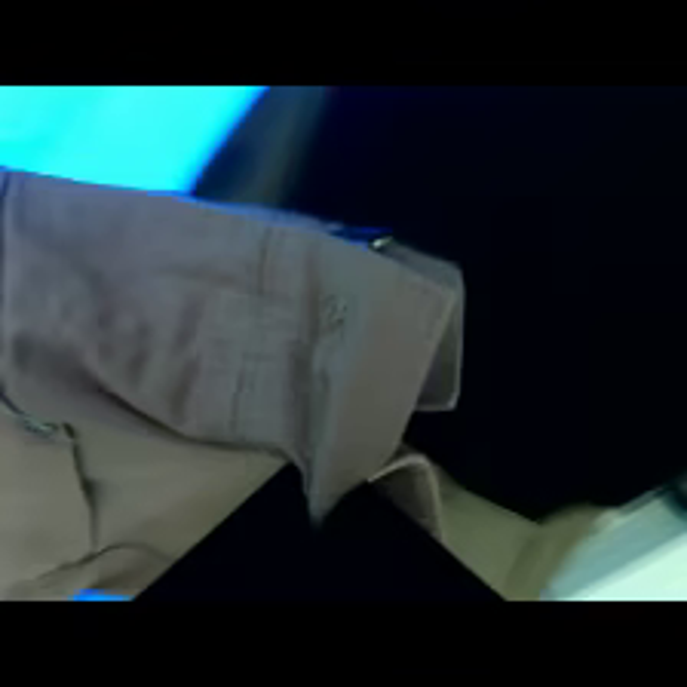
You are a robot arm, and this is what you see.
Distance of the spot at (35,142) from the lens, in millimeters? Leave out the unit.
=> 253
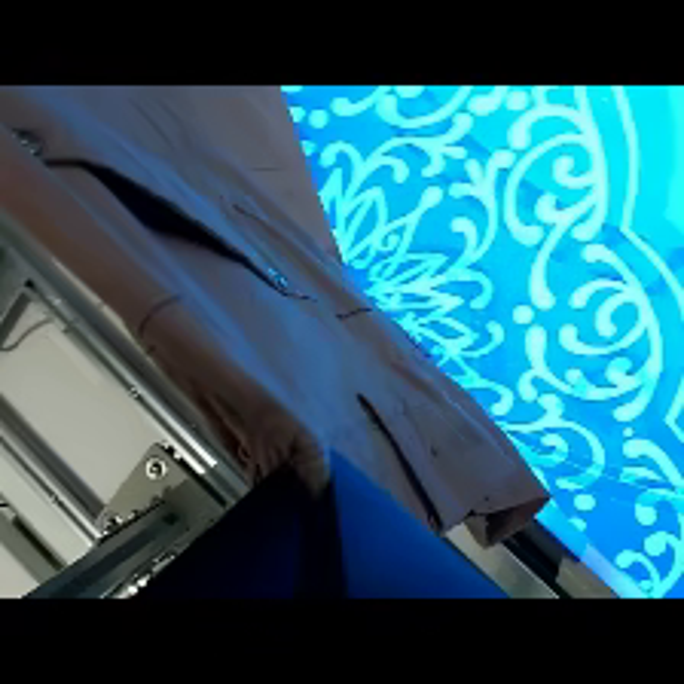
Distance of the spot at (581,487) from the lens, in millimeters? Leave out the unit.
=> 490
